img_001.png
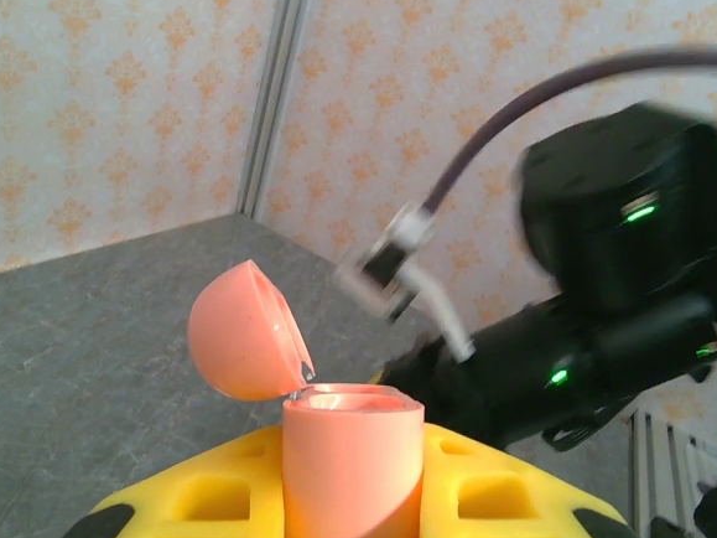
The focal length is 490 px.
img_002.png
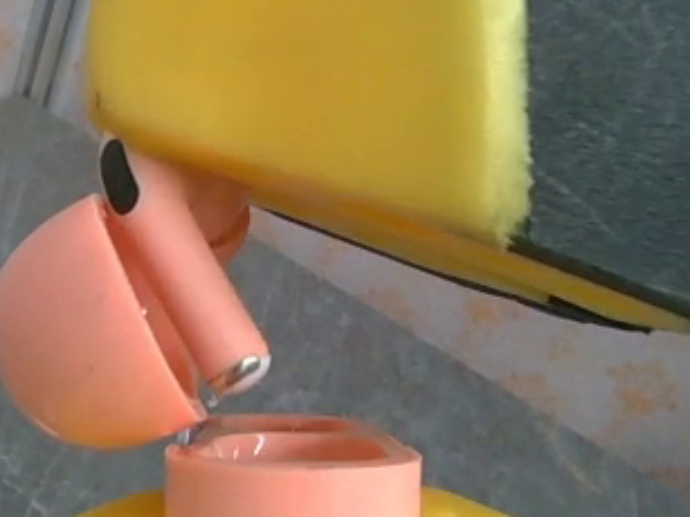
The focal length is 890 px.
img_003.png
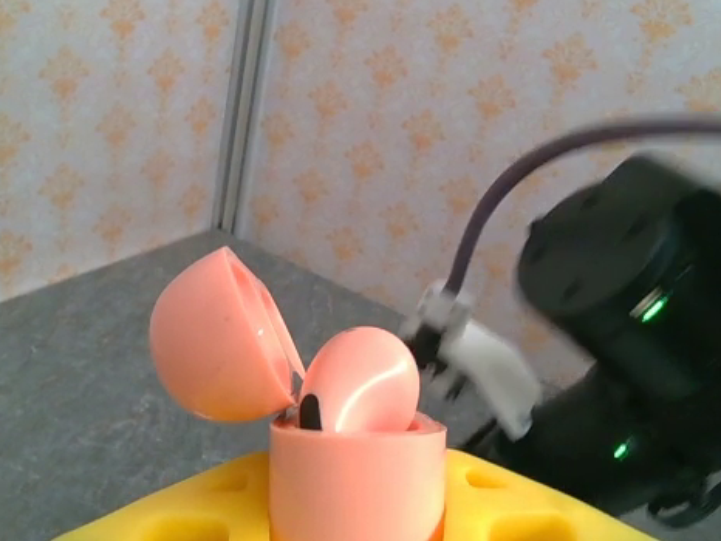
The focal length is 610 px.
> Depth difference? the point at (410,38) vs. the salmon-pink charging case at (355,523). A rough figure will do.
Something like 671 mm.
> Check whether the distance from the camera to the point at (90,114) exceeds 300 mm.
yes
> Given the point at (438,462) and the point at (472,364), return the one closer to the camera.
That's the point at (438,462).
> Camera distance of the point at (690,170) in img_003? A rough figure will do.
Close to 640 mm.
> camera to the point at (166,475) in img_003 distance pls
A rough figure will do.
About 468 mm.
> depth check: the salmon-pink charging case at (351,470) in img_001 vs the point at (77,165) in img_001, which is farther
Probably the point at (77,165) in img_001.
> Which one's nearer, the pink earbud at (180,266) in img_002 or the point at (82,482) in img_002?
I'd say the pink earbud at (180,266) in img_002.
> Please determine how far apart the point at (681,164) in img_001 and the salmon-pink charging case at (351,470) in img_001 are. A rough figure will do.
It's about 176 mm.
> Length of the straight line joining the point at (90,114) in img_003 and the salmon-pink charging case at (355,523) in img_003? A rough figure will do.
It comes to 696 mm.
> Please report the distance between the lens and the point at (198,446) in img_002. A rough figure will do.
Estimated at 73 mm.
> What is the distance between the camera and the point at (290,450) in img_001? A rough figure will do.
66 mm or so.
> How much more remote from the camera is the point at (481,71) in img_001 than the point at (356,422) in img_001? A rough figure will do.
By about 625 mm.
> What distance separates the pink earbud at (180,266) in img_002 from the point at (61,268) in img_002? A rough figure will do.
That's roughly 9 mm.
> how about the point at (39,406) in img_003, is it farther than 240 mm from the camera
yes
